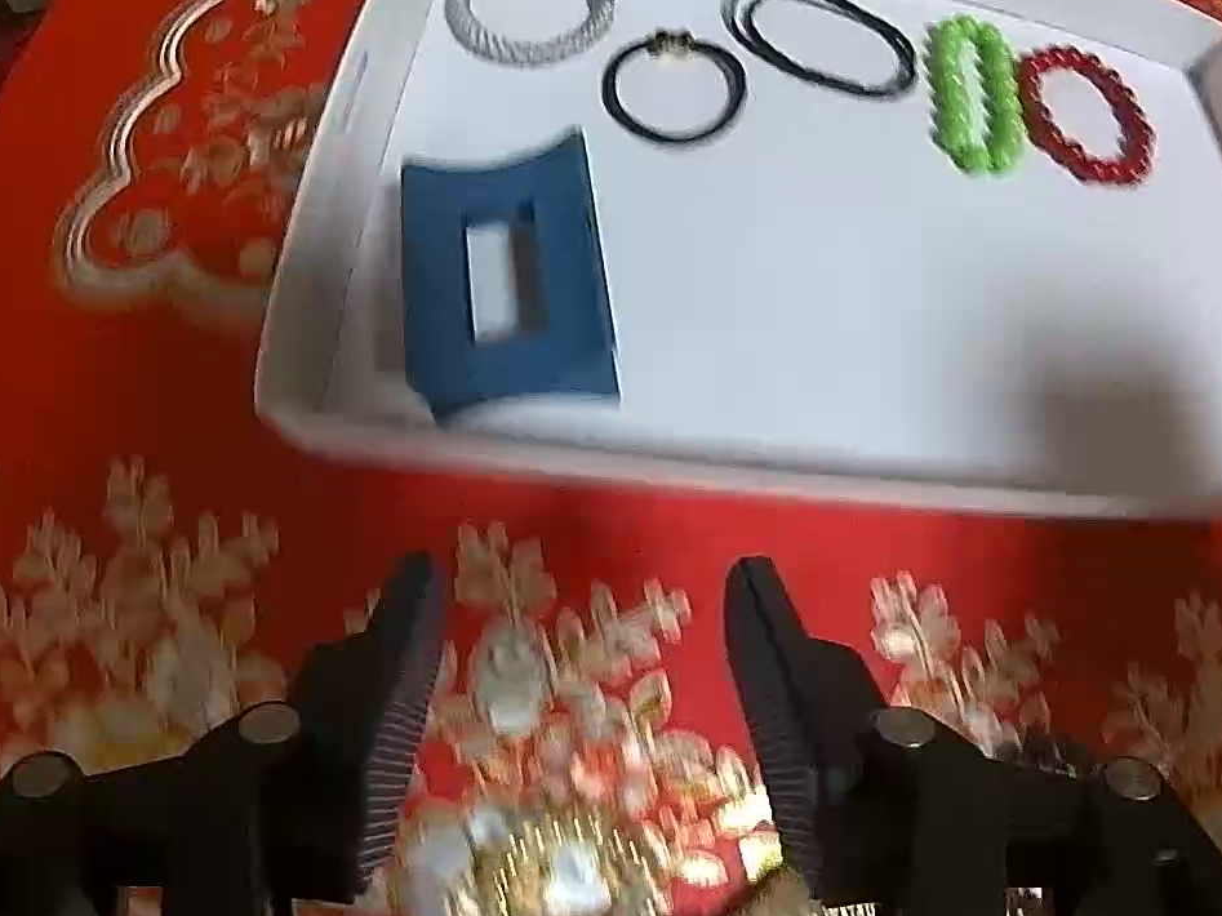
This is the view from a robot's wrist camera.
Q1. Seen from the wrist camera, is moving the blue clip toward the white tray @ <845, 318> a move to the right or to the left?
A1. Right.

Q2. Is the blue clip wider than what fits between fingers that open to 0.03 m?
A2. Yes.

